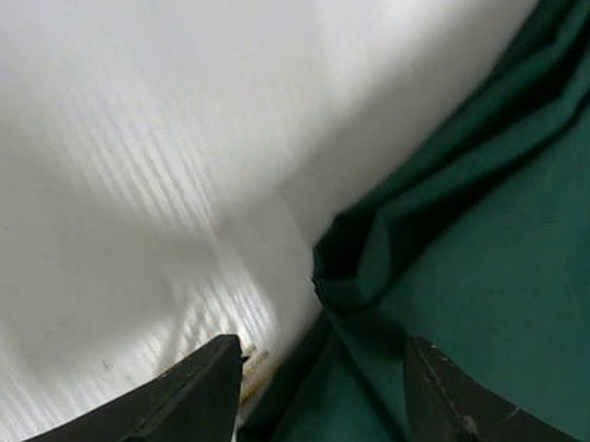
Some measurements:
**hey which is further back, the spot at (x=421, y=318) or the spot at (x=171, y=386)**
spot at (x=421, y=318)

**Which is closer to the camera if you compare the spot at (x=0, y=212) and the spot at (x=498, y=262)?**
spot at (x=0, y=212)

**Say the depth of the spot at (x=417, y=105). Use centimeters. Roughly is fine.**
19

**What's the depth to the spot at (x=353, y=288)? Use centimeters. Roughly is fine.**
17

**need distance the spot at (x=353, y=288) to the spot at (x=498, y=262)
Use centimeters. Roughly is fine.**
6

